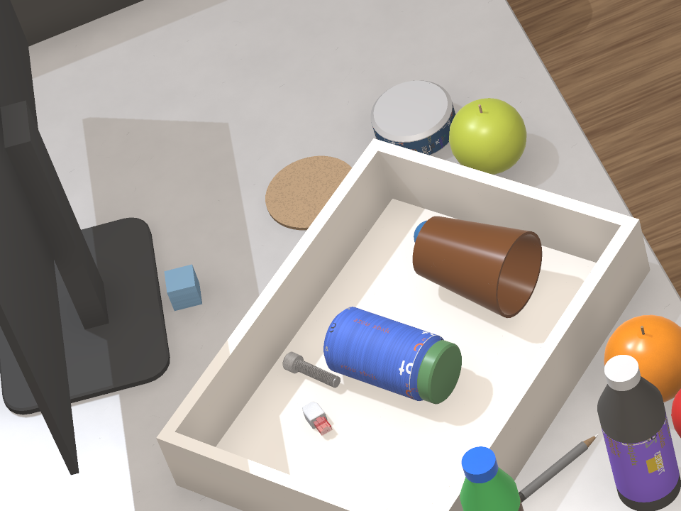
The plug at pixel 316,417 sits 9 feet from the camera.
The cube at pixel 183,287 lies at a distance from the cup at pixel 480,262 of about 1 foot.
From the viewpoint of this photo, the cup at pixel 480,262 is 9 feet away.
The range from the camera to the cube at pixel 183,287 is 10 feet.
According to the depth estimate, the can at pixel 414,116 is 10 feet from the camera.
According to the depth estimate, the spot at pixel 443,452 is 9 feet from the camera.
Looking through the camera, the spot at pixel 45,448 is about 10 feet away.
